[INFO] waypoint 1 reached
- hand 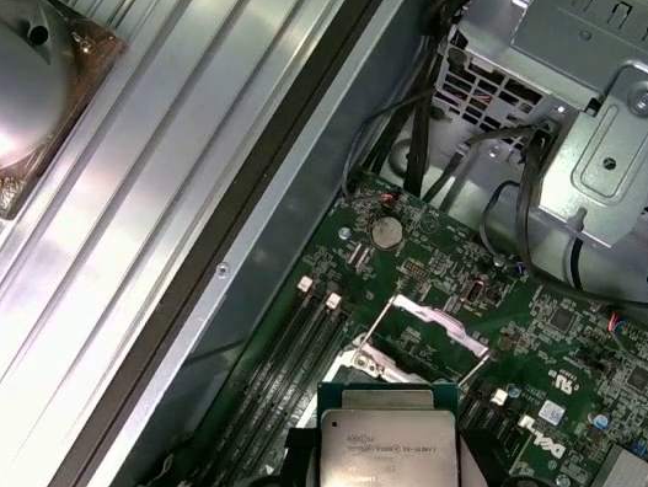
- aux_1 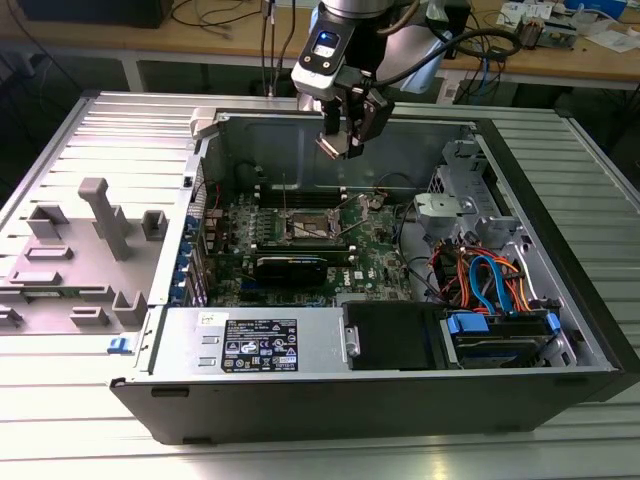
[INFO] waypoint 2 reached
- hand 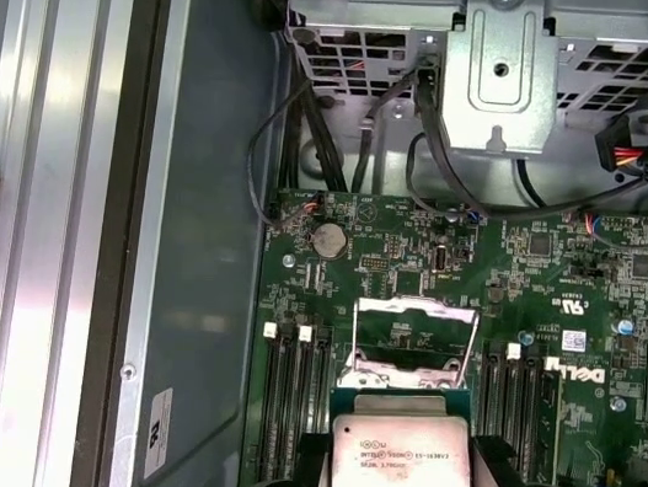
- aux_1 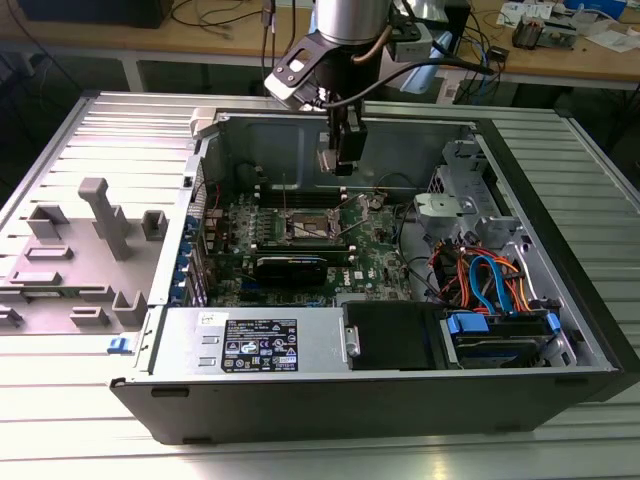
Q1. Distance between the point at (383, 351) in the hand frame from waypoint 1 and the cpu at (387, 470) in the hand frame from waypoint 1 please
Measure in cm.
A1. 16.8

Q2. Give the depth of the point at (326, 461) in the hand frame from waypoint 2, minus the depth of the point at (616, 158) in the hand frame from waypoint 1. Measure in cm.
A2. -8.6

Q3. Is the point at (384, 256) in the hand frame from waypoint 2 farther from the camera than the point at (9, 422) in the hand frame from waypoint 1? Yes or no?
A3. No

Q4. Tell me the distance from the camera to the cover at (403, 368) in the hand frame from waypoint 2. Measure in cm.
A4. 27.6

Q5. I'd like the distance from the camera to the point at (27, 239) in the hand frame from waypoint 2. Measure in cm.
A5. 34.9

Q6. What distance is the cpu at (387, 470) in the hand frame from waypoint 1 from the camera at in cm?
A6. 14.2

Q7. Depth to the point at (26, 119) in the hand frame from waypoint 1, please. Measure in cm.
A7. 34.6

